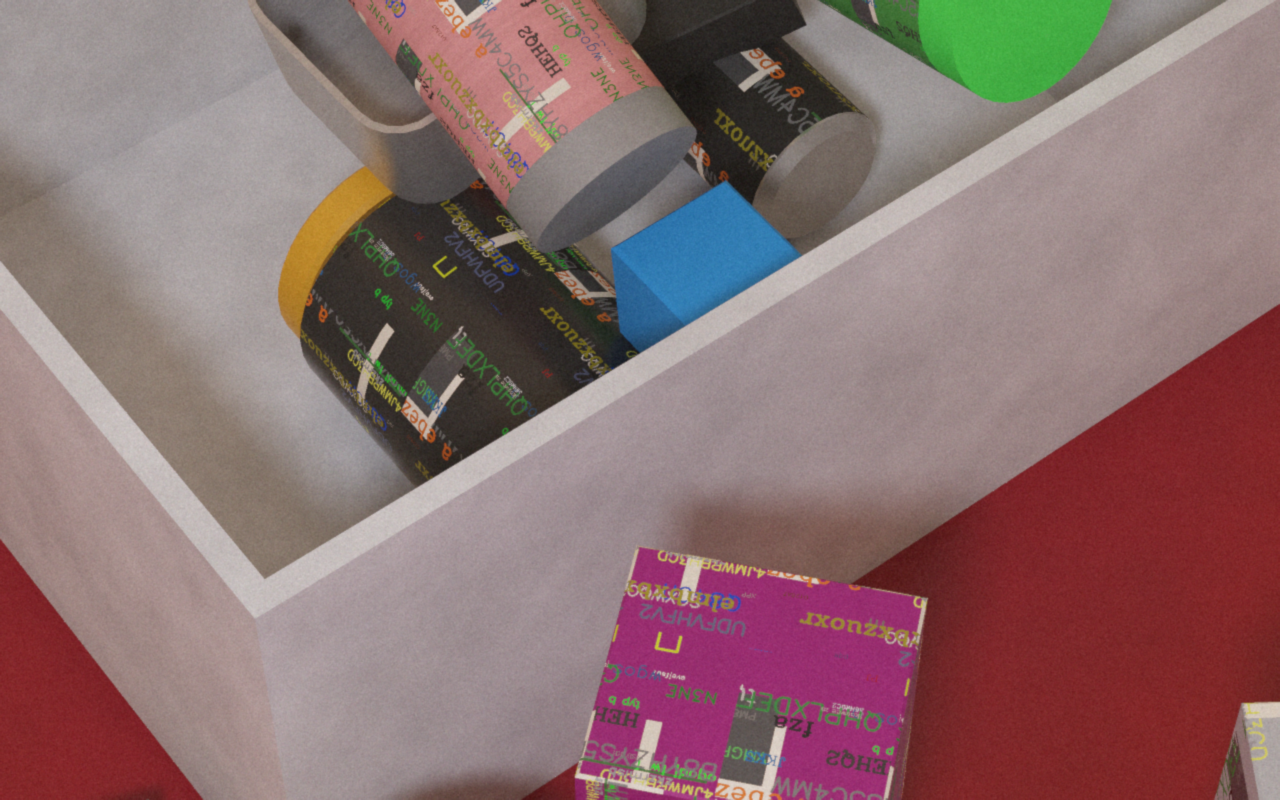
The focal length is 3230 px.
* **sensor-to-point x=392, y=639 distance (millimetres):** 858
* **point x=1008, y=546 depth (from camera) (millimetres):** 1027
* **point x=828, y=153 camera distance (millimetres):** 1068
